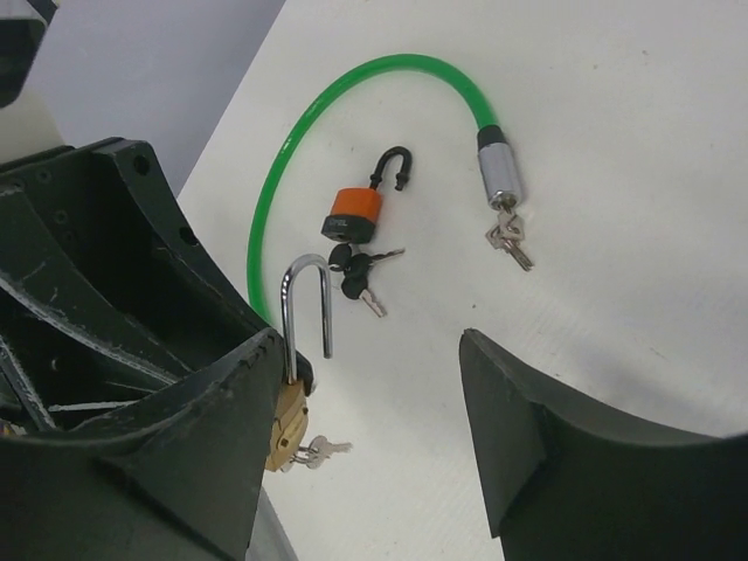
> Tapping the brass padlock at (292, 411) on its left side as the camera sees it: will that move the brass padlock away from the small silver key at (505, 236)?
No
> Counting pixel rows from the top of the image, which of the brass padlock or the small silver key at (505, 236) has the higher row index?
The brass padlock
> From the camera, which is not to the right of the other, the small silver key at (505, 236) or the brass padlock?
The brass padlock
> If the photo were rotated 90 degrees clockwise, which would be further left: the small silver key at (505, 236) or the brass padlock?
The brass padlock
